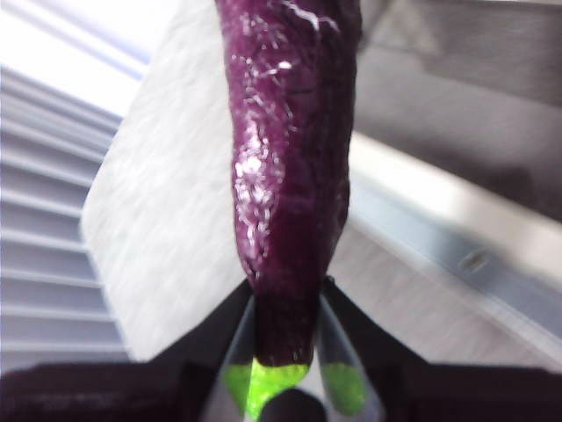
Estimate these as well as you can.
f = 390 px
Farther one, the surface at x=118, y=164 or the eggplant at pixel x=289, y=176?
The surface at x=118, y=164
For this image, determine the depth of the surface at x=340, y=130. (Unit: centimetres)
9.9 cm
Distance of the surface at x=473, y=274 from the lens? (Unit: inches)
6.6 in
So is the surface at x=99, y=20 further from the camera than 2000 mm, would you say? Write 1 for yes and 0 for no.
0
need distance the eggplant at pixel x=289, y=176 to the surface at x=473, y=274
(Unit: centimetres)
10.9 cm
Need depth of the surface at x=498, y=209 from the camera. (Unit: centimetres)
16.9 cm
